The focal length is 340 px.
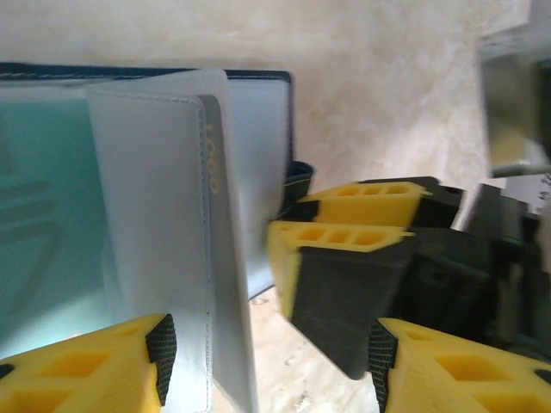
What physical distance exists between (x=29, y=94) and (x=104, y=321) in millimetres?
72

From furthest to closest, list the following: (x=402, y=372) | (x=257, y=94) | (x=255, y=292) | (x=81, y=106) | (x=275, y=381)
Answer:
(x=275, y=381)
(x=255, y=292)
(x=257, y=94)
(x=81, y=106)
(x=402, y=372)

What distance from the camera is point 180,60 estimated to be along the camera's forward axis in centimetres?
12.3

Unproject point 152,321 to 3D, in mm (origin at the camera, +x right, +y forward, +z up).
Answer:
(-29, 85, -28)

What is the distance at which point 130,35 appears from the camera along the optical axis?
11.0 cm

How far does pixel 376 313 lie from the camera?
111mm

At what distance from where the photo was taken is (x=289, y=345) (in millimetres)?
199

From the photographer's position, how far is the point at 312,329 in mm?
131

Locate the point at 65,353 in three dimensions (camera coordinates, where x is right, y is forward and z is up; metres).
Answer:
(-0.043, 0.070, -0.030)

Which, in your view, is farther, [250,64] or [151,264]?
[250,64]

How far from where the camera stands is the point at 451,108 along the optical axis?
30.5 centimetres

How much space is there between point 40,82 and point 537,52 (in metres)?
0.128

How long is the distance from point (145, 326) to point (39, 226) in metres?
0.044

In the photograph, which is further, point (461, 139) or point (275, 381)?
point (461, 139)

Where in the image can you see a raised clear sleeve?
(164, 224)

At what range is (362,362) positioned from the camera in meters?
0.123

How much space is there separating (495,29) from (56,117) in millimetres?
423

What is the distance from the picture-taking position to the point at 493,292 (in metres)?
0.099
